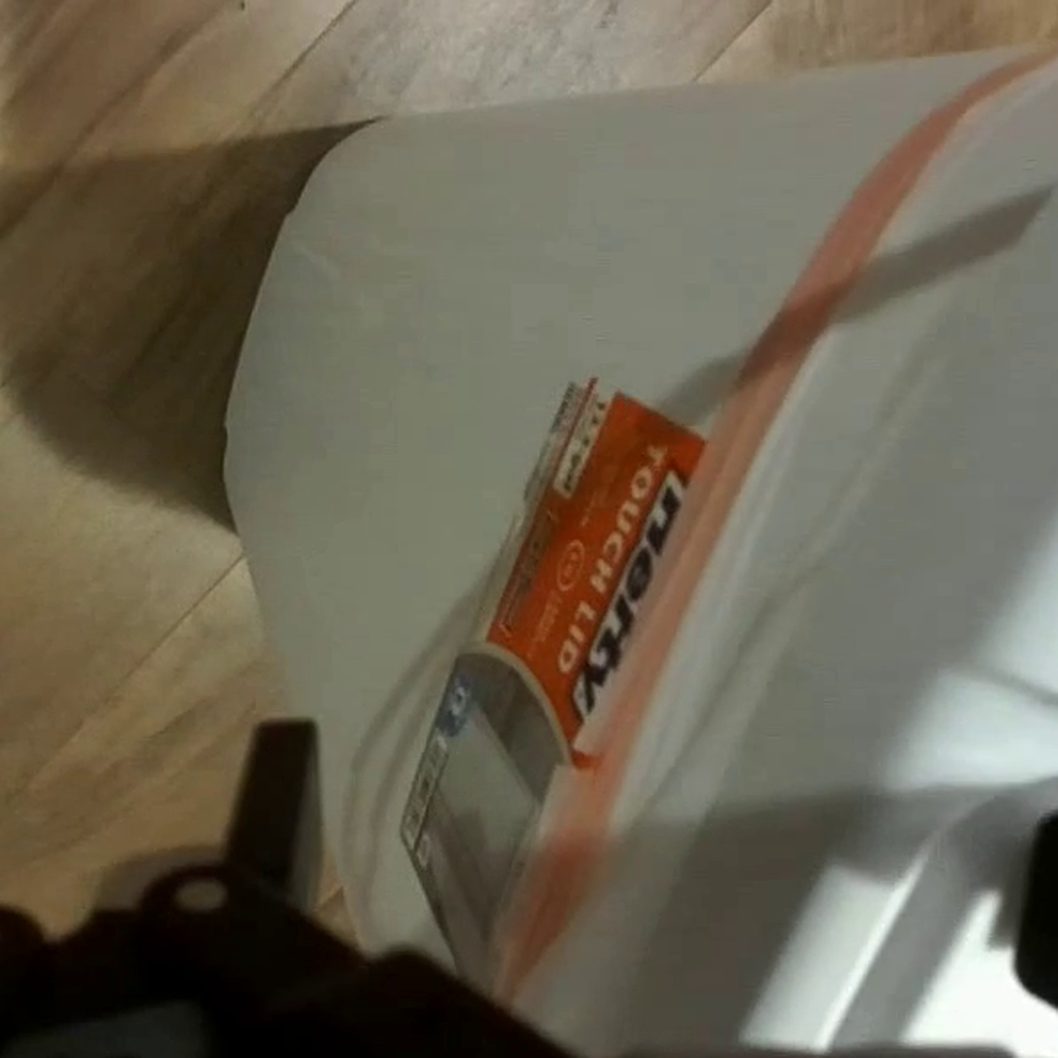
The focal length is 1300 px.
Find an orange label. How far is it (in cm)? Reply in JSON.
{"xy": [627, 455], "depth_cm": 24.0}
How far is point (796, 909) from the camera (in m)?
0.151
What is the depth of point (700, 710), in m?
0.187
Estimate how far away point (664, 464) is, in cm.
22.5
